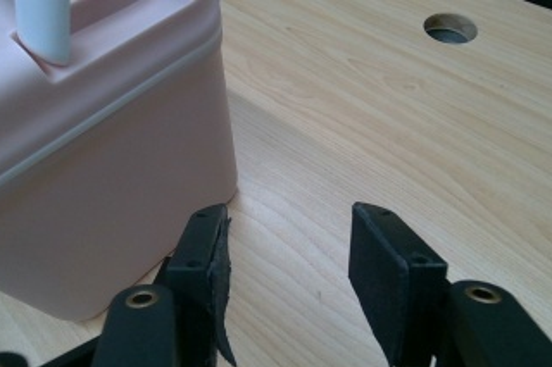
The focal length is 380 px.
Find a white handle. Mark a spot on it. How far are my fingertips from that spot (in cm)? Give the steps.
Where the fingertips would meet: at (289, 228), depth ≈ 11.2 cm
White handle: at (43, 35), depth ≈ 11.9 cm
Ahead = object depth - fingertip depth = 11.9 - 11.2 = 0.7 cm
Right of the fingertips ≈ -7.8 cm
Down from the fingertips ≈ -6.1 cm
Straight-line distance = √(ahead² + right² + down²) = √(0.7² + (-7.8)² + (-6.1)²) = 9.9 cm
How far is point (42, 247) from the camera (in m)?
0.161
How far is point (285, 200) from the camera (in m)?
0.267
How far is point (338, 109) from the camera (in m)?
0.312
